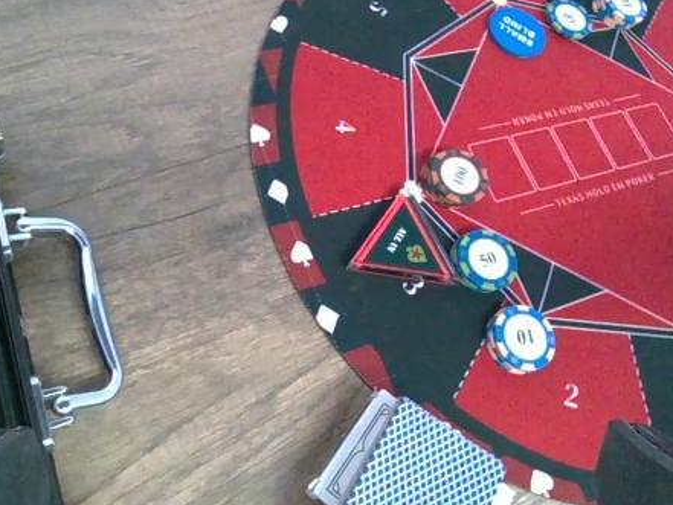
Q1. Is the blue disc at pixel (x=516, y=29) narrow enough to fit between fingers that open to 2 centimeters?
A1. No.

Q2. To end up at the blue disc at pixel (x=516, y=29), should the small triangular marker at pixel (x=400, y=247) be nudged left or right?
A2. Right.

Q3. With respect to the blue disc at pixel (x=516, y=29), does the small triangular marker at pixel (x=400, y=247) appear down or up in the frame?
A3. Down.

